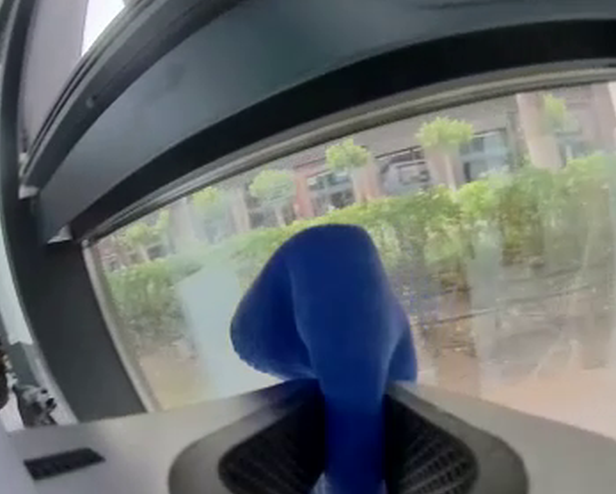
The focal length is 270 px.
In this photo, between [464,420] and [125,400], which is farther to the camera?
[125,400]

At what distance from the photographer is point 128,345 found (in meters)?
0.431

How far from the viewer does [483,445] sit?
49mm

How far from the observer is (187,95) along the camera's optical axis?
5.65 inches

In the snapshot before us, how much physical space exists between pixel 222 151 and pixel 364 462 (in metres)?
0.203

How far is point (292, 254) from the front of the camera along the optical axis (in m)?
0.108

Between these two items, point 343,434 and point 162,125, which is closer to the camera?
point 343,434

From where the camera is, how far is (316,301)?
0.326ft

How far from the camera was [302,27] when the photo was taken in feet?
0.352

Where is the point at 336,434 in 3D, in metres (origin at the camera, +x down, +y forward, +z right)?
(0.068, 0.085, 0.008)

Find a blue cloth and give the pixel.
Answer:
[322,318]

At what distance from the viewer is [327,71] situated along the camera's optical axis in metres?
0.107

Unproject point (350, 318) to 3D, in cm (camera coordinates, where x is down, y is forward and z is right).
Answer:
(2.6, 9.4, 1.5)

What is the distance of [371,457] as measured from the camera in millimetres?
82

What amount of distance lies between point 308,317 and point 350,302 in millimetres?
17

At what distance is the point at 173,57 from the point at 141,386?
50.9 cm

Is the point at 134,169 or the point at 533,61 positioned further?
the point at 134,169

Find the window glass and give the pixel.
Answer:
(584, 272)

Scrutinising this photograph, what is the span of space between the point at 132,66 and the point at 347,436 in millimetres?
246
